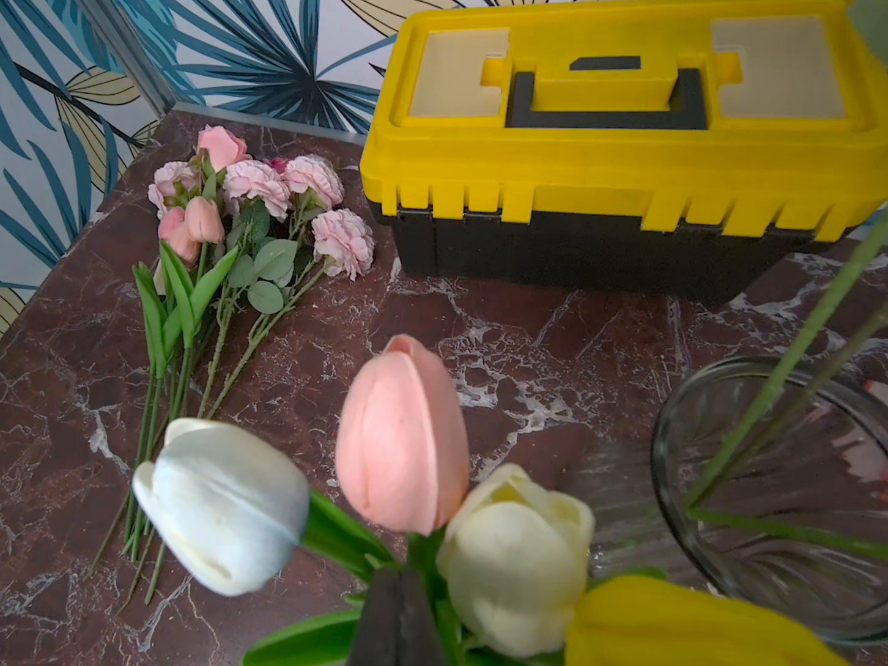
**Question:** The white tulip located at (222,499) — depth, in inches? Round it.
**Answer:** The white tulip located at (222,499) sits about 4 in away.

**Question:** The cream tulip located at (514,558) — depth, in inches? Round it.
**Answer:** The cream tulip located at (514,558) sits about 3 in away.

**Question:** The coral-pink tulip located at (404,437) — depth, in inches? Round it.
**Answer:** The coral-pink tulip located at (404,437) sits about 4 in away.

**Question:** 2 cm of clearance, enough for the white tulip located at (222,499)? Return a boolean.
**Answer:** False

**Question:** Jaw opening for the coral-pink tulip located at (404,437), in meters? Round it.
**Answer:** 0.03 m, roughly.

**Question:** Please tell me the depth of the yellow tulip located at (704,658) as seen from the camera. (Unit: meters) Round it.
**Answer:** About 0.06 m.

